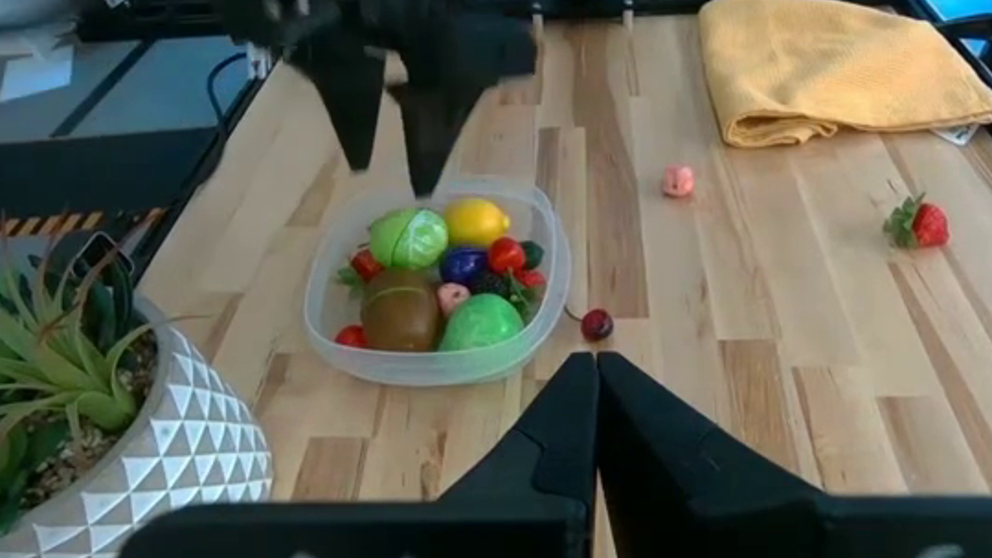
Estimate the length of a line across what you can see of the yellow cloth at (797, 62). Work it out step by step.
True size ≈ 22.8 cm
Edge pixels: (706, 73), (951, 46)
Size in the image = √((951 - 706)² + (73 - 46)²) = 246 px
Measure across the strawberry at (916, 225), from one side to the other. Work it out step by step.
True size ≈ 3.6 cm
Edge pixels: (916, 197), (916, 246)
Size in the image = 246 - 197 = 49 px
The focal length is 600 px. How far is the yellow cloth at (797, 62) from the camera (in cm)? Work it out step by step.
Depth = focal length · true size / size in the image = 600 · 22.8 / 246 = 55.6 cm
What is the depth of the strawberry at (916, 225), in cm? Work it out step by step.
Depth = focal length · true size / size in the image = 600 · 3.6 / 49 = 44.1 cm
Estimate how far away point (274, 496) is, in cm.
34.6
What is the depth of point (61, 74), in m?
0.695
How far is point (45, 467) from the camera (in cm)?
23.3
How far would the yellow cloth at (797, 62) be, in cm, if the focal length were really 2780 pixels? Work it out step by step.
Depth = focal length · true size / size in the image = 2780 · 22.8 / 246 = 257.7 cm
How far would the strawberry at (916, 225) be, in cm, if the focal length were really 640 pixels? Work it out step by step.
Depth = focal length · true size / size in the image = 640 · 3.6 / 49 = 47.0 cm
